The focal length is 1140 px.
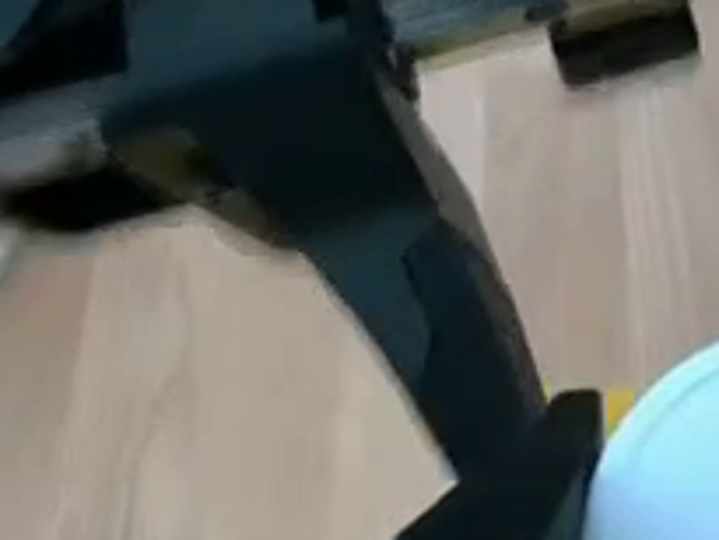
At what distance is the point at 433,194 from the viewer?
4.85 inches

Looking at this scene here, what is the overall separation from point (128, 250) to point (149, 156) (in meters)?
0.310

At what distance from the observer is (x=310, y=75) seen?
0.118 m

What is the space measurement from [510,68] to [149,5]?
0.964 ft

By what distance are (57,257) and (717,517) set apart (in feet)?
1.265

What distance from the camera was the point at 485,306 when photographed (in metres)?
0.120

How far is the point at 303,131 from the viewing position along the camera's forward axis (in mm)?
121

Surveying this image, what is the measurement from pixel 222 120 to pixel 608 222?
0.866 feet

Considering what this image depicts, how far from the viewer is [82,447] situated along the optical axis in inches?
15.96

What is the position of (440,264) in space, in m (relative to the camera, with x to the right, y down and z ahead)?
(0.009, -0.001, 0.121)

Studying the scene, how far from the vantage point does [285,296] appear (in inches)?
15.82

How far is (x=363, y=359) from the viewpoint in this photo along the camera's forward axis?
0.381m

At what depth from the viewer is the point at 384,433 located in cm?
36.7

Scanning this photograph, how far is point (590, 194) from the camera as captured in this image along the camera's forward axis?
37.5cm

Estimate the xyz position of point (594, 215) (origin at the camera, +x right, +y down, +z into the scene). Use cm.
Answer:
(7.7, -1.8, 37.1)

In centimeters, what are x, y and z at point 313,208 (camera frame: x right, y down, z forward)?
(-0.4, -0.7, 12.5)

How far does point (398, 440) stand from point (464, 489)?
0.925 ft
